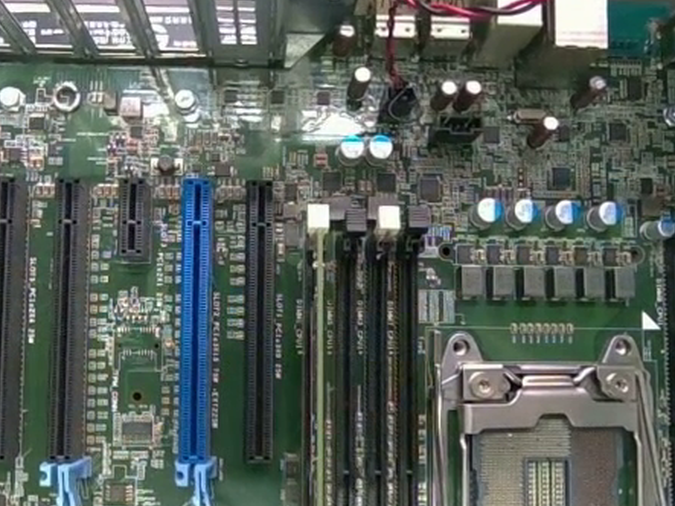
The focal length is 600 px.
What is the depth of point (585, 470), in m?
0.198
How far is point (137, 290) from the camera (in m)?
0.199
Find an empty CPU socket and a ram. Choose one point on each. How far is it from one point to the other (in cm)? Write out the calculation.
Empty CPU socket: pixel (550, 482), depth ≈ 19.7 cm
Ram: pixel (319, 389), depth ≈ 19.4 cm
Gap across the image ≈ 8.3 cm
Depth gap = 19.7 − 19.4 = 0.3 cm
Distance = √(gap across the image² + depth gap²) = √(8.3² + 0.3²) = 8.3 cm
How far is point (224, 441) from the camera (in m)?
0.196
